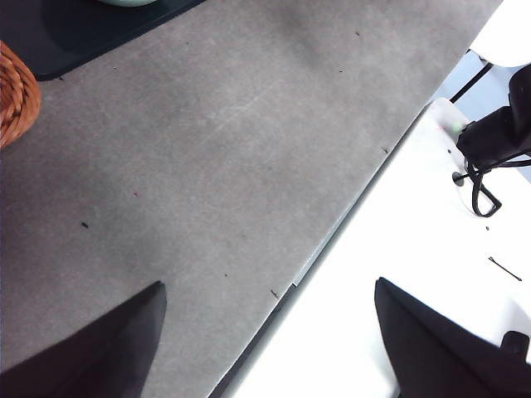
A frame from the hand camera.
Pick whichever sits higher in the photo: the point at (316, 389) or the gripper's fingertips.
The gripper's fingertips are higher in the photo.
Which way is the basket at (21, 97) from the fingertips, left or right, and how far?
Estimate: 15.0 cm left.
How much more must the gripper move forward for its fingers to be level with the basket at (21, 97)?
Approx. 12.6 cm.
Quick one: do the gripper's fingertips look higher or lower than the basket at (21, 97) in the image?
The gripper's fingertips are lower in the image.
